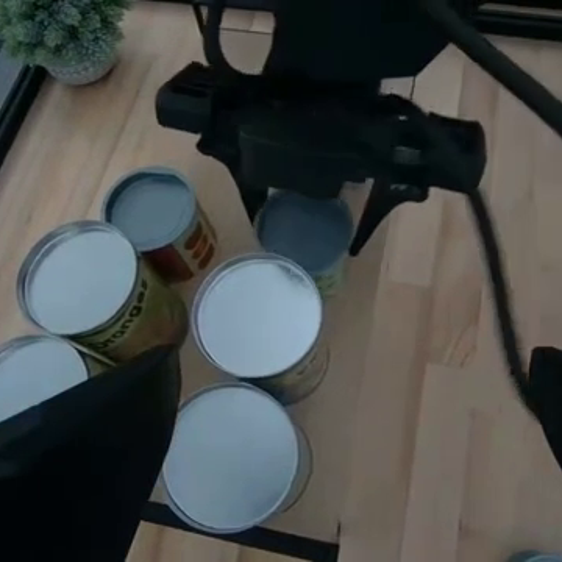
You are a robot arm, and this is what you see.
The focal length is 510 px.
The arm's lateral step to align the jaws with the blue-grey-topped can located at <153, 211> is 12.2 cm to the left.
In the pointing direction, the distance still to close between the jaws and the blue-grey-topped can located at <153, 211> is 23.9 cm.
